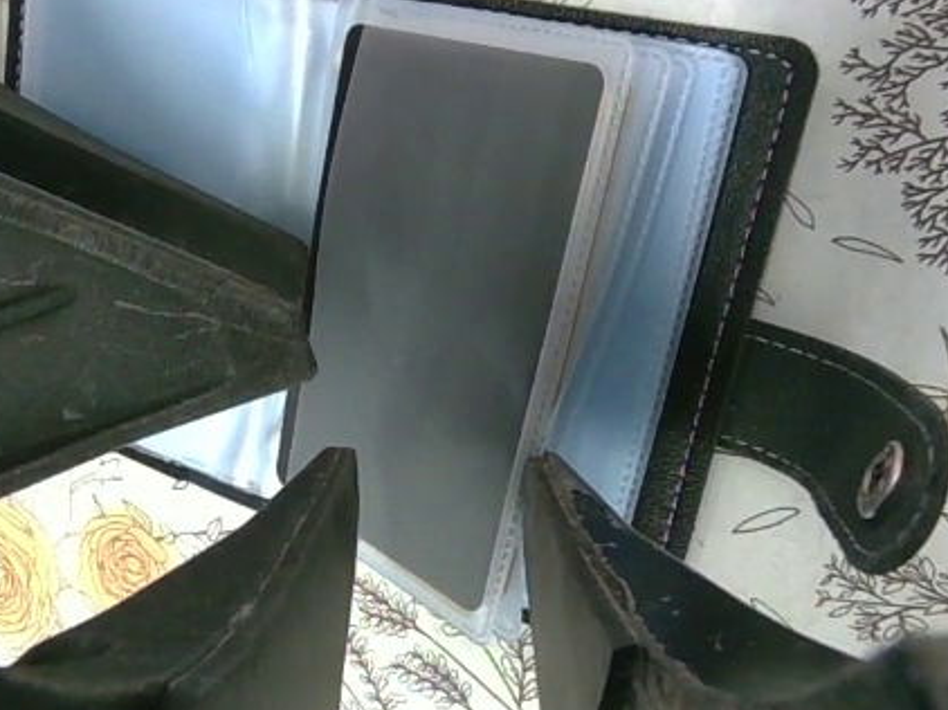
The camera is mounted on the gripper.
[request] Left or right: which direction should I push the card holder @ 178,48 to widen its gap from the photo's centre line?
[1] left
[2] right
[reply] 1
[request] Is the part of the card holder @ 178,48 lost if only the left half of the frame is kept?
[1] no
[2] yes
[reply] 1
